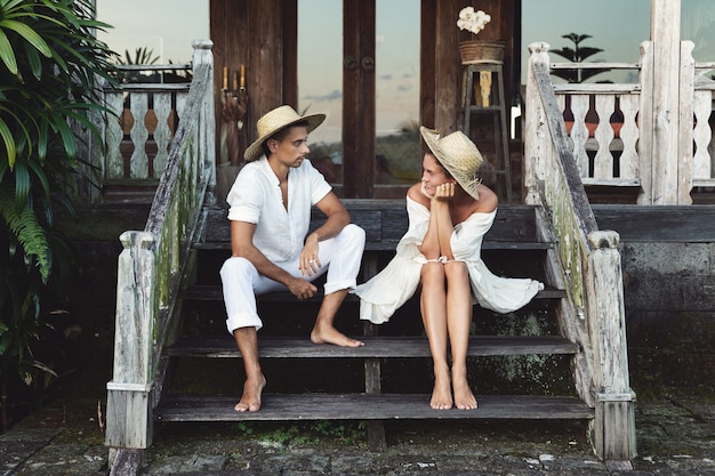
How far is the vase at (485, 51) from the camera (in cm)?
723.8
